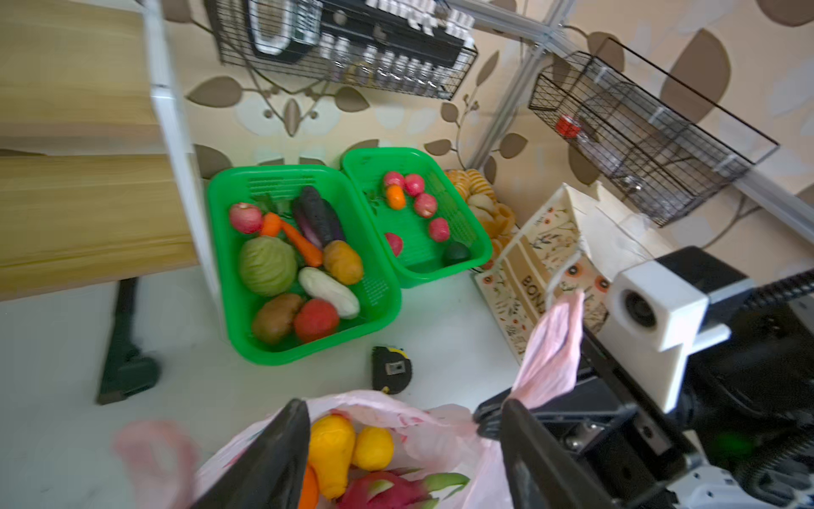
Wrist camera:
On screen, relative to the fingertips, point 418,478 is lower.
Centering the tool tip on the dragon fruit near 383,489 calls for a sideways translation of 1.0 inches left.
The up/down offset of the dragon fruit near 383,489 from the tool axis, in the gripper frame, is 11.9 inches down.
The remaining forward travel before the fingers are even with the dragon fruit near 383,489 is 5.0 inches.
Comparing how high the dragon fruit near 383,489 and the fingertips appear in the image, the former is lower.
